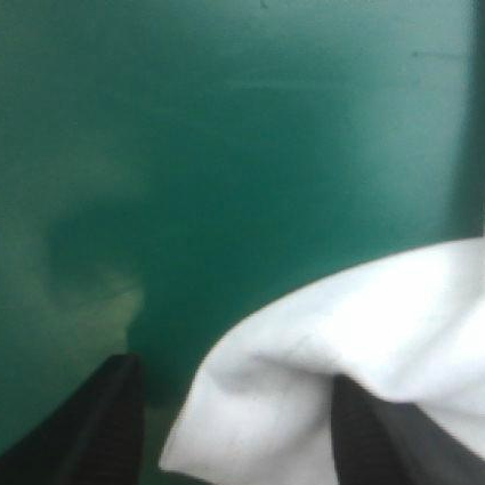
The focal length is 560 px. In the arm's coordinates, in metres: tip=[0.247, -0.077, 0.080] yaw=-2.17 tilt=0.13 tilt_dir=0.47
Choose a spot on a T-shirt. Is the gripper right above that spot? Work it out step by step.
T-shirt: pixel (276, 417)
Where the gripper would land: (245, 389)
Error right in the image ≈ 0.007 m
Error up in the image ≈ -0.006 m
Image right, in the arm's axes = (cos(yaw), sin(yaw)) = (cos(-2.17), sin(-2.17)) = (-0.564, -0.826)
Image up, in the arm's axes = (-sin(yaw), cos(yaw)) = (0.826, -0.564)
Move = error right × image right + error up × image up = 0.007 × (-0.564, -0.826) + (-0.006) × (0.826, -0.564) = (-0.009, -0.002) m
Goal = tip + move = (0.247, -0.077) + (-0.009, -0.002) = (0.238, -0.079) m
Distance to move = √((-0.009)² + (-0.002)²) = 0.009 m
Lined up (within 0.02 m)? 0.009 < 0.02, so yes
